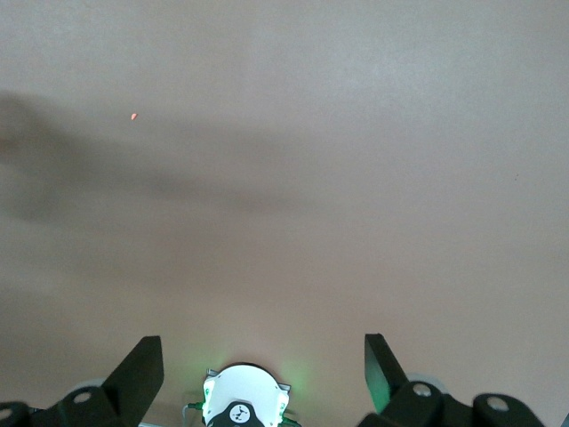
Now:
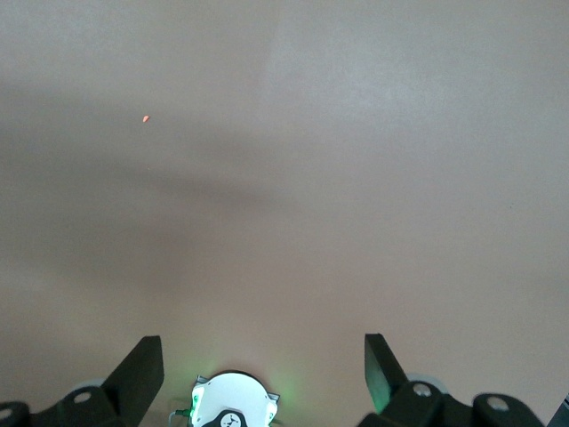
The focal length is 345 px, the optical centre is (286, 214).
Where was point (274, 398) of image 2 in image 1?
[285, 389]
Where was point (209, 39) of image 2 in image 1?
[188, 30]
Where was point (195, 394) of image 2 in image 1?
[206, 387]
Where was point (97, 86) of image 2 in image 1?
[84, 88]
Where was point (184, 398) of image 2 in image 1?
[196, 391]
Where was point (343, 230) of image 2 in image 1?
[341, 215]
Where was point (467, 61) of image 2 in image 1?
[457, 27]
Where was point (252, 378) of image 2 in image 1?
[262, 370]
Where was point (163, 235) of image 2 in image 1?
[161, 231]
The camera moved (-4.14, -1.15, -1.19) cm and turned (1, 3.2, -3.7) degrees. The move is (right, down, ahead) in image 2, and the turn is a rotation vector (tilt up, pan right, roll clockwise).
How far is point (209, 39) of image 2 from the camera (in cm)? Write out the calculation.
In image 1: (188, 30)
Lens distortion: small
With the camera's turn undone = (188, 30) rotated by (-1, -3.2, 3.7) degrees = (180, 28)
Shift in x = 180 − 209 = -29 px
Pixels from centre = 180 − 286 = -106 px
Depth = (focal length × move right − pixels from centre × move ahead) / shift = (345 × (-4.14) − (-106) × (-1.19)) / (-29) = (-1428.3 − 126.14) / (-29) = -1554.44 / (-29) = 53.6 cm
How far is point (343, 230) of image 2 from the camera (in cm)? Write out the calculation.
In image 1: (341, 215)
Lens distortion: small
With the camera's turn undone = (341, 215) rotated by (-1, -3.2, 3.7) degrees = (321, 224)
Shift in x = 321 − 343 = -22 px
Pixels from centre = 321 − 286 = 35 px
Depth = (focal length × move right − pixels from centre × move ahead) / shift = (345 × (-4.14) − 35 × (-1.19)) / (-22) = (-1428.3 − (-41.65)) / (-22) = -1386.65 / (-22) = 63.0 cm
